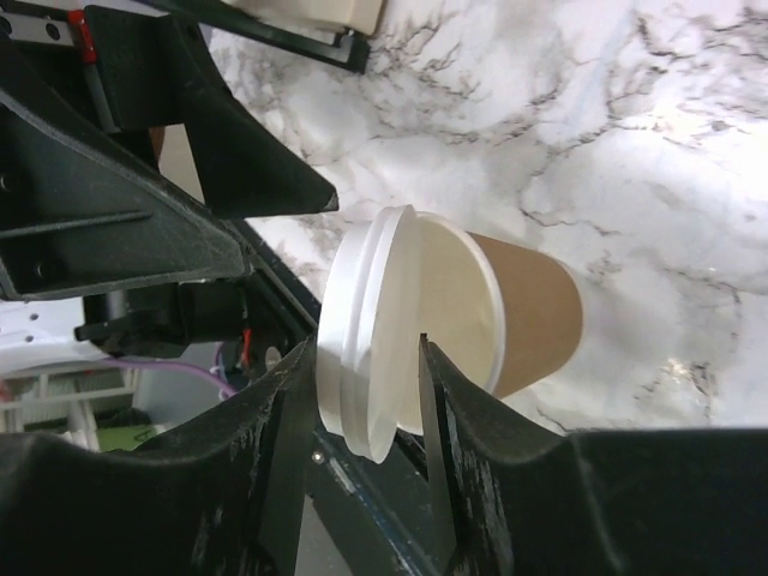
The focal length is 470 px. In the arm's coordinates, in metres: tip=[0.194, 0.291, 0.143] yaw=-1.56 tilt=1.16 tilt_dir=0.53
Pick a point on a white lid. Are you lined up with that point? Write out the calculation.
White lid: pixel (369, 317)
Where the gripper would land if lowered vertically: (394, 350)
Gap right in the picture: about 0.014 m (measured parallel to the ground, though from here the point appears left of the landing spot)
Gap up in the picture: about 0.011 m
Picture right, in the arm's axes = (cos(yaw), sin(yaw)) = (cos(-1.56), sin(-1.56)) = (0.011, -1.000)
Picture up, in the arm's axes = (-sin(yaw), cos(yaw)) = (1.000, 0.011)
Move = gap right * picture right + gap up * picture up = 0.014 * (0.011, -1.000) + 0.011 * (1.000, 0.011) = (0.011, -0.014) m
New position = tip + move = (0.194, 0.291) + (0.011, -0.014) = (0.205, 0.277) m
Length of the move = sqrt(0.011^2 + (-0.014)^2) = 0.018 m
Lined up (within 0.02 m)? 0.018 < 0.02, so yes
